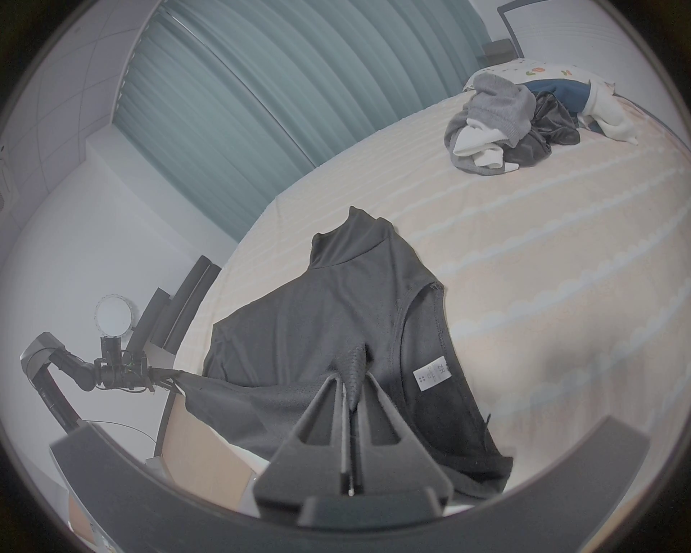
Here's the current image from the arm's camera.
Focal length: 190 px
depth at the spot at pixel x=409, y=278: 8.2 in
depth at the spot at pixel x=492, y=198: 8.6 in
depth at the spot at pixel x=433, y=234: 9.7 in
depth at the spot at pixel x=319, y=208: 23.0 in
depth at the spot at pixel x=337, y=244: 14.4 in
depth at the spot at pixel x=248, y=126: 46.1 in
